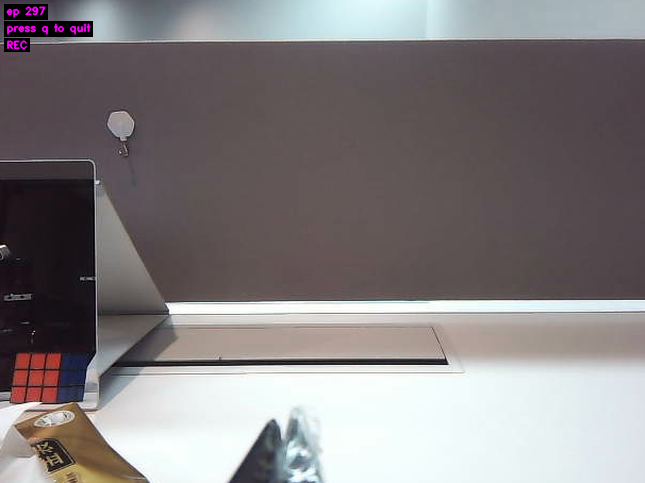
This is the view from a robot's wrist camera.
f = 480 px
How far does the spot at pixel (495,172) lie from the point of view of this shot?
23.4 inches.
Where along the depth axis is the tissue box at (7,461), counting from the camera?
11.2 inches.
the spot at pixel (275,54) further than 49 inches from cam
No.
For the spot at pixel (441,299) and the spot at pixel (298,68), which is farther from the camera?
The spot at pixel (441,299).
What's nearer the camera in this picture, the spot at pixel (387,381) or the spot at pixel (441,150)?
The spot at pixel (387,381).
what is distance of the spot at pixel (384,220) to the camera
24.2 inches.
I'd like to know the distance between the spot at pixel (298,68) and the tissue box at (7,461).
17.9 inches.
